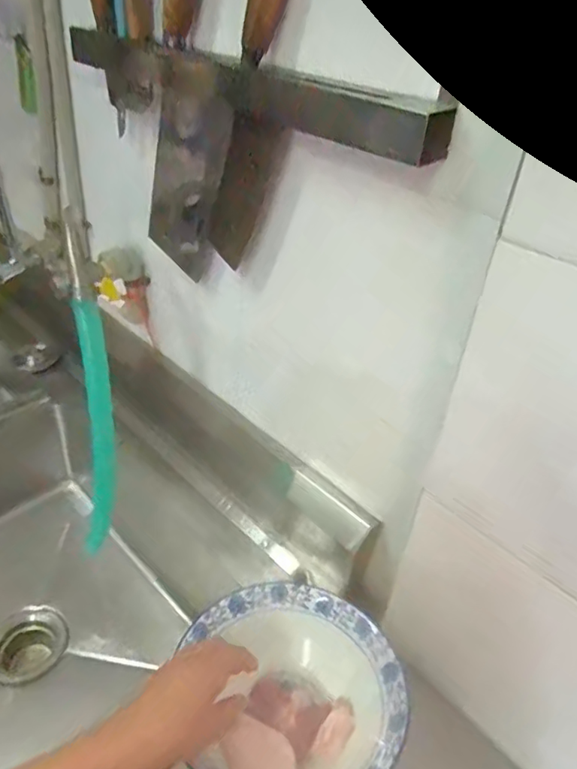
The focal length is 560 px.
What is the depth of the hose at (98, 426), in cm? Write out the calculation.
Edge pixels: (89, 299), (103, 540)
Actual span ≈ 25.8 cm
Apparent span = sqrt((103 - 89)^2 + (540 - 299)^2) = 241 px
Depth = focal length * actual span / apparent span = 560 * 25.8 / 241 = 60.0 cm
